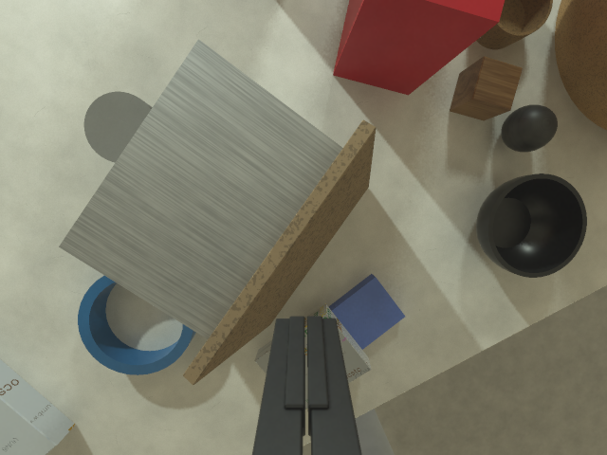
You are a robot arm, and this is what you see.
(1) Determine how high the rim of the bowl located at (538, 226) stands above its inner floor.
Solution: ~3.5 cm.
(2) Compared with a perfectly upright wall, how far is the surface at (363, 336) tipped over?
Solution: ~90 deg.
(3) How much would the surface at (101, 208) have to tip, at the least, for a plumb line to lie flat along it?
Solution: ~90 deg.
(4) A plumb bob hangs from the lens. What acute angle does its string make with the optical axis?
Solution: ~7 deg.
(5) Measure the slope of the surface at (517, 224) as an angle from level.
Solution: ~0 deg.
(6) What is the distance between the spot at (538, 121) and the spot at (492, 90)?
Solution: ~4.6 cm.
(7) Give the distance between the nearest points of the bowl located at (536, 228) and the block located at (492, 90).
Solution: ~5.6 cm.
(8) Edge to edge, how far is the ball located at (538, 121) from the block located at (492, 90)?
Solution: ~1.1 cm.
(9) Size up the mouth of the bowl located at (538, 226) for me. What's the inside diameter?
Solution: ~8.1 cm.
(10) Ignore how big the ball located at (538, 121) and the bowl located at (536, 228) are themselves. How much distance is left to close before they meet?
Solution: ~2.2 cm.
